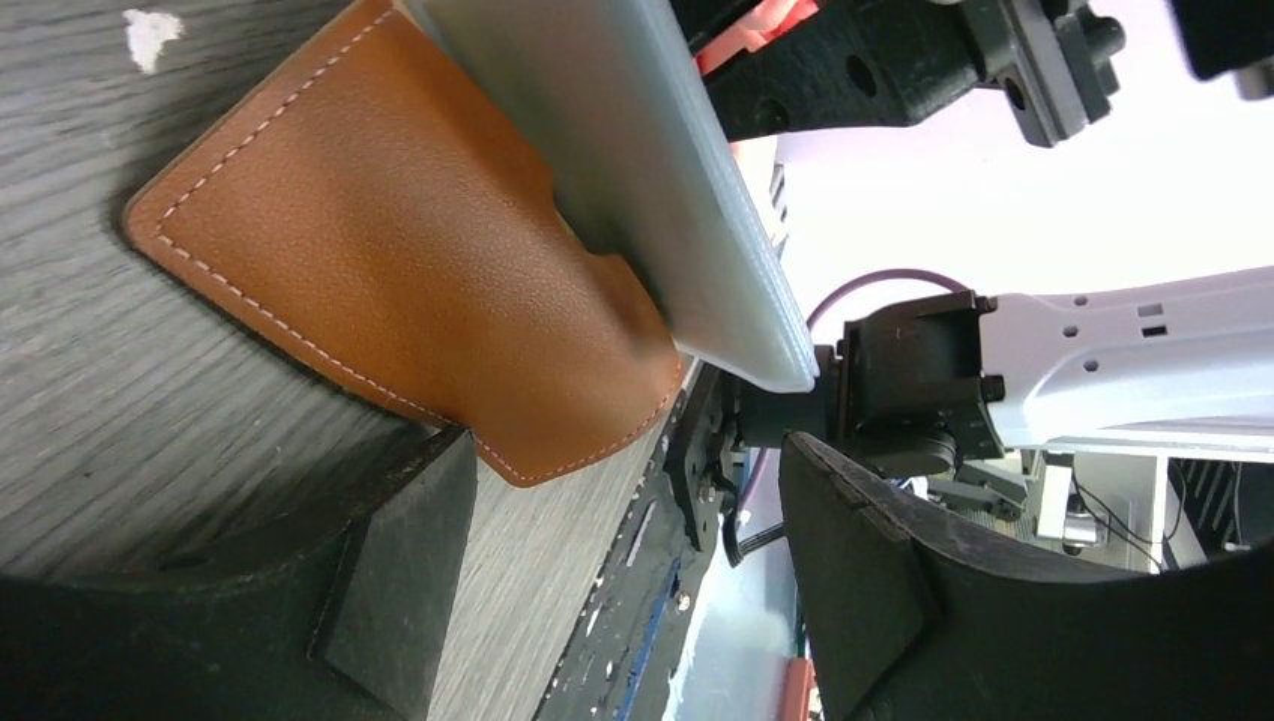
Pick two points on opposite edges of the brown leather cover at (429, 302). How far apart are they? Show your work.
Real size ~ 9.9 cm
Edges: (245, 99), (578, 466)
Size in the image = sqrt((578 - 245)**2 + (466 - 99)**2) = 496 px
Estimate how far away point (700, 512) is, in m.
0.333
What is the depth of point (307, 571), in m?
0.073
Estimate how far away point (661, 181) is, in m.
0.110
